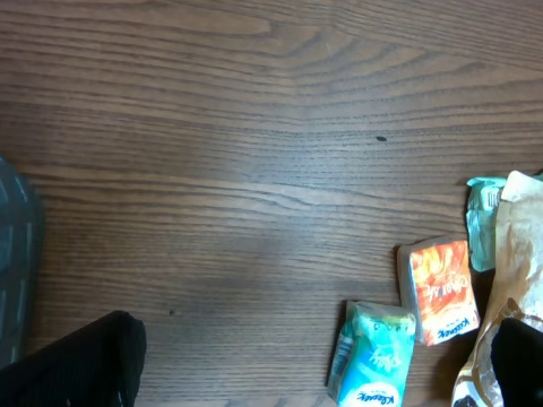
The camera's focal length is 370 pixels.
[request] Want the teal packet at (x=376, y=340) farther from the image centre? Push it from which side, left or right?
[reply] Left
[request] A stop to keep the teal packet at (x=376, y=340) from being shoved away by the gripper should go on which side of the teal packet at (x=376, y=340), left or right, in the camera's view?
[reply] Right
